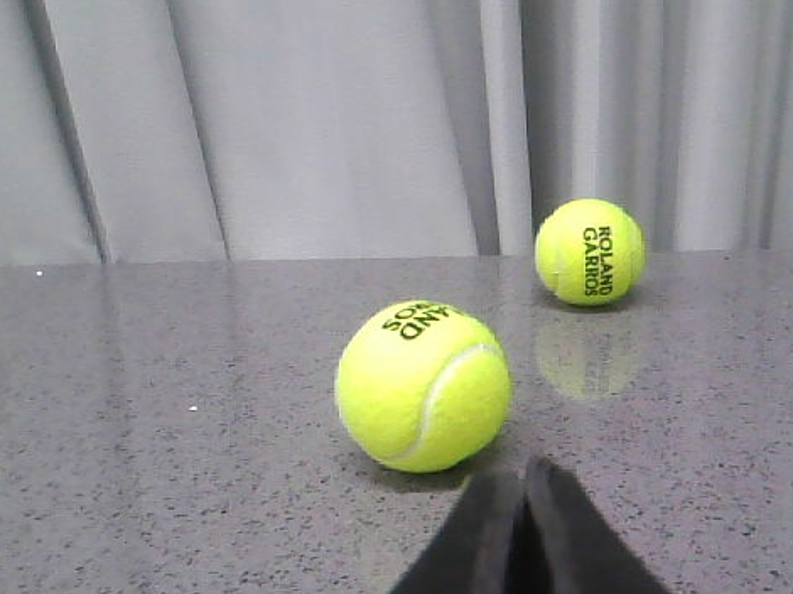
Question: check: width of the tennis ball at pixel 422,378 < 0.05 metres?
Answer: no

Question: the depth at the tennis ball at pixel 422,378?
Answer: The depth is 30.0 centimetres.

